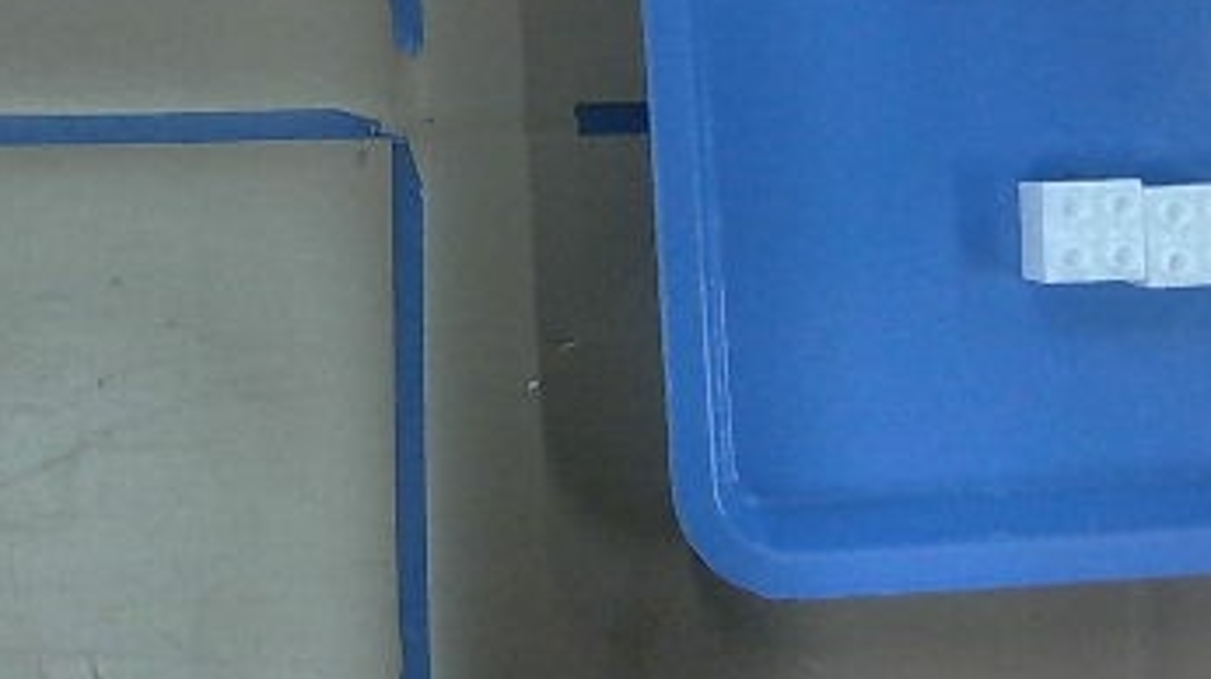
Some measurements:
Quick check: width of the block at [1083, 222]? 3.7 centimeters
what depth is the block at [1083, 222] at 51.5 centimeters
